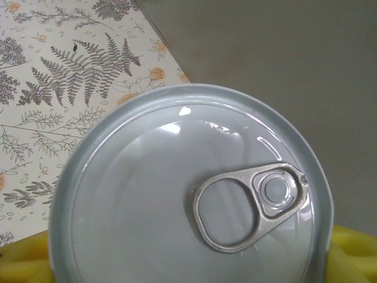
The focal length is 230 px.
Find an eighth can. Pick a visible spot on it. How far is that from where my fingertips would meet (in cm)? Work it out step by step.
Where the fingertips would meet: at (194, 225), depth: about 9.4 cm
Eighth can: at (177, 205), depth: about 7.1 cm
Ahead = object depth - fingertip depth = 7.1 - 9.4 = -2.3 cm
Right of the fingertips: about -0.6 cm
Down from the fingertips: about -1.5 cm
Distance = sqrt(ahead^2 + right^2 + down^2) = sqrt((-2.3)^2 + (-0.6)^2 + (-1.5)^2) = 2.8 cm
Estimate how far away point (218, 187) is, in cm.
7.2
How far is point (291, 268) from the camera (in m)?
0.069
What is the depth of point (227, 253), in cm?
6.9
